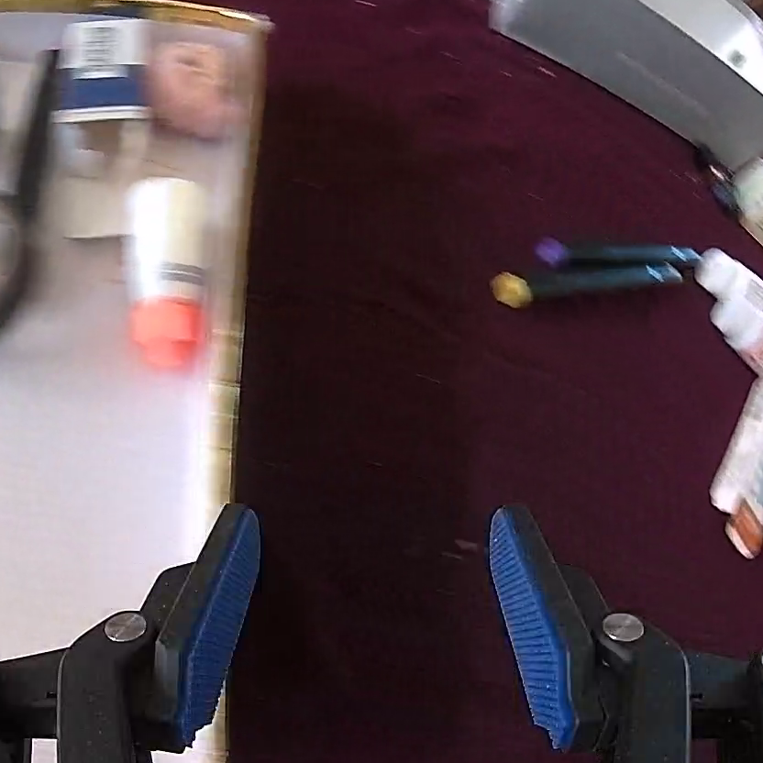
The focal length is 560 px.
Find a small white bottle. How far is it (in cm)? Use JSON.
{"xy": [751, 334], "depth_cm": 30.9}
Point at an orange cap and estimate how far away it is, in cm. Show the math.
Position in the image: (165, 326)
Opposite edges: (166, 297), (166, 368)
Apparent span = 368 − 297 = 71 px
True span ≈ 2.5 cm
Depth = focal length × true span / apparent span = 560 × 2.5 / 71 = 19.7 cm
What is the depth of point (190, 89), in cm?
21.1
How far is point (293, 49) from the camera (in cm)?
28.1
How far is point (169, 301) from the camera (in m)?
0.18
